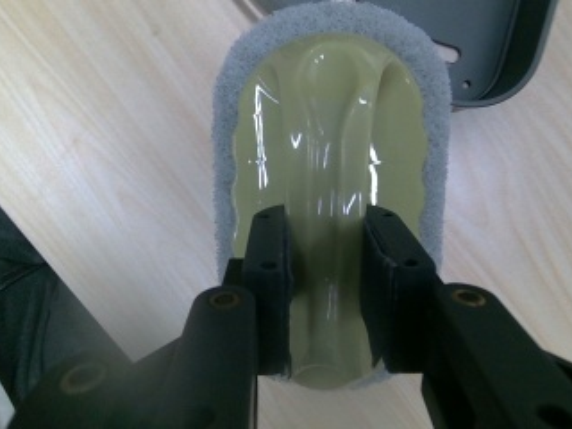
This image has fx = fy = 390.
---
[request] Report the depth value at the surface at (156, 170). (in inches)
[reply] Approx. 9.3 inches
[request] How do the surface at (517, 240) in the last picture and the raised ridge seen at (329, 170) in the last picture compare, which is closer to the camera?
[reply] The raised ridge seen at (329, 170) in the last picture
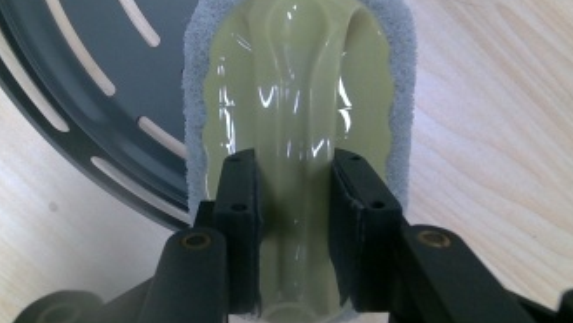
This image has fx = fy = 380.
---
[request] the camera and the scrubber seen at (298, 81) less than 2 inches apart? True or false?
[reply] False
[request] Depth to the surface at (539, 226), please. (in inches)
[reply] Approx. 9.7 inches
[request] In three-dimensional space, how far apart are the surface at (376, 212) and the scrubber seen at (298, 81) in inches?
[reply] Approx. 1.5 inches
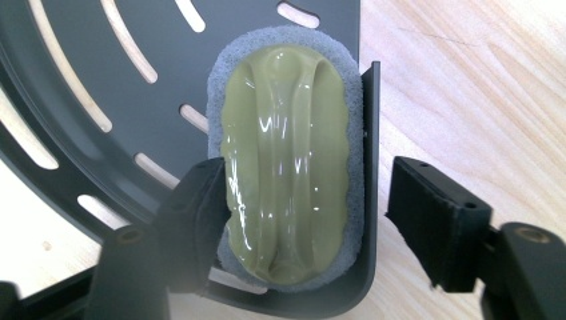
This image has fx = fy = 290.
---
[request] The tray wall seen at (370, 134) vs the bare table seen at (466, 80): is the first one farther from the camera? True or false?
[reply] False
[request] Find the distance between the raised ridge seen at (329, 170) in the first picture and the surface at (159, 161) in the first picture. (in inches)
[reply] Approx. 6.5 inches
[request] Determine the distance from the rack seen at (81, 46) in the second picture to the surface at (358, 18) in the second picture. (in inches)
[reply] Approx. 7.2 inches
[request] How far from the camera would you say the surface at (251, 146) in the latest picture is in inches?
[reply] Approx. 5.4 inches
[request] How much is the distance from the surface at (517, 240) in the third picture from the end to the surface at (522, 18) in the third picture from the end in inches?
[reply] Approx. 4.7 inches
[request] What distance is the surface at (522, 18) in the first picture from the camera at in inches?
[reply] Approx. 7.6 inches
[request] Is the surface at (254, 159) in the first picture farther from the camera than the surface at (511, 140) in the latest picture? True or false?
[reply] False
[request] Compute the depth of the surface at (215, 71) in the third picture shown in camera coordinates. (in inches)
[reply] Approx. 5.9 inches
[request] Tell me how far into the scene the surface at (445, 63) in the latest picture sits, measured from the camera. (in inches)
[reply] Approx. 6.6 inches
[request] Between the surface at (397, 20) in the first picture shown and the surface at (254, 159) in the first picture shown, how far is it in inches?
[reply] Approx. 2.2 inches
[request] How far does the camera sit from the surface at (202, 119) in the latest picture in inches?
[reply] Approx. 6.8 inches
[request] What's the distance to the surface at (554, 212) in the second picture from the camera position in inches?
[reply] Approx. 9.7 inches
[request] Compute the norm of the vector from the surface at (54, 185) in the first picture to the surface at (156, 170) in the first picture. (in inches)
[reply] Approx. 2.7 inches
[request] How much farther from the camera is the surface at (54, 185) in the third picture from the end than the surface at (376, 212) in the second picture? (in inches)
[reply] 6.5 inches
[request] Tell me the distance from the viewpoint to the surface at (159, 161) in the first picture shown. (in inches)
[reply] Approx. 9.3 inches
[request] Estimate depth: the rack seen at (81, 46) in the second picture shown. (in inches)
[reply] Approx. 8.5 inches
